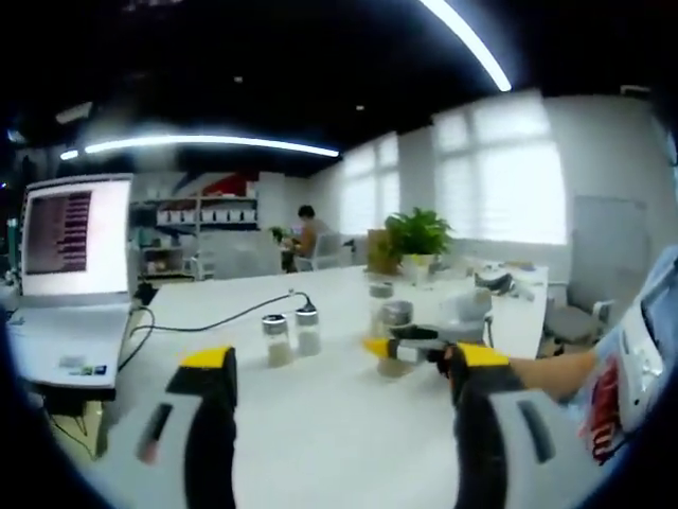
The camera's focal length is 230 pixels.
Depth estimate for the plant @ [418, 233], please.
(A) 1.04 meters (B) 4.10 meters (C) 8.13 meters (D) 2.07 meters
A
Given 8 meters, is the surface at [354, 176] nearer the camera than that?
(A) Yes (B) No
A
So which is further, the surface at [389, 200] or the surface at [195, 224]?
(A) the surface at [389, 200] (B) the surface at [195, 224]
B
